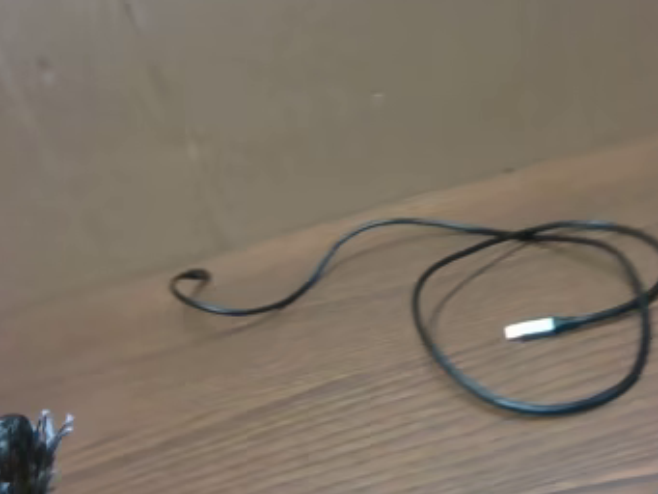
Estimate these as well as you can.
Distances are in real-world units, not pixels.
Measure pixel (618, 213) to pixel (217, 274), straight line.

37.0 centimetres

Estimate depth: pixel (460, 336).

41.5 centimetres

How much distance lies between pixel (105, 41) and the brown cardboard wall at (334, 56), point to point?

21.2 centimetres

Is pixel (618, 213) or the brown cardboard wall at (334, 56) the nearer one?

pixel (618, 213)

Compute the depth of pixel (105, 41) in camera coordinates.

58.2 centimetres

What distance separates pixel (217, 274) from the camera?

62.3 centimetres

